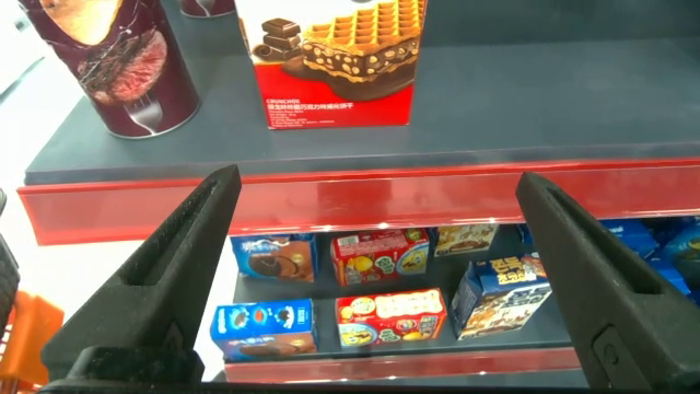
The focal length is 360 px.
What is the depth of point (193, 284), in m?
0.089
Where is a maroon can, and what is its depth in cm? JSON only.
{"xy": [111, 38], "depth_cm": 19.9}
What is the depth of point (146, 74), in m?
0.220
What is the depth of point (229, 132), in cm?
24.4
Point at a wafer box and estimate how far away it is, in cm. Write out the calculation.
Location: (334, 49)
Endpoints: (254, 64), (416, 64)
Span in the image = 416 - 254 = 162 px
Real span ≈ 9.5 cm
Depth = focal length · real span / span in the image = 360 · 9.5 / 162 = 21.1 cm
